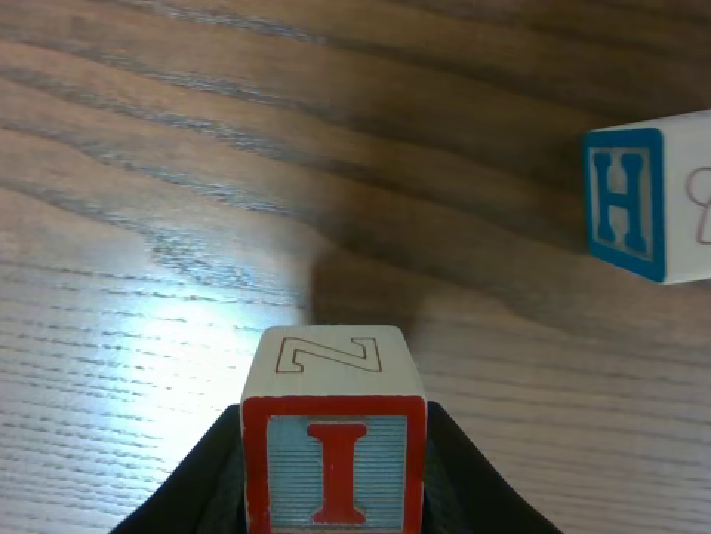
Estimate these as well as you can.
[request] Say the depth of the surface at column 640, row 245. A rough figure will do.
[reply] 99 mm.
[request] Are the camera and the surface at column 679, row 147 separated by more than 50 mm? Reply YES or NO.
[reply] YES.
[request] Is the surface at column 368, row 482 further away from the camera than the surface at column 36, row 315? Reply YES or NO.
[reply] NO.
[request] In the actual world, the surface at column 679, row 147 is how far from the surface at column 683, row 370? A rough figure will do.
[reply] 72 mm.
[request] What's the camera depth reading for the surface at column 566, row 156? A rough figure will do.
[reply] 117 mm.
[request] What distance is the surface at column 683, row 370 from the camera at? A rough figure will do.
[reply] 132 mm.
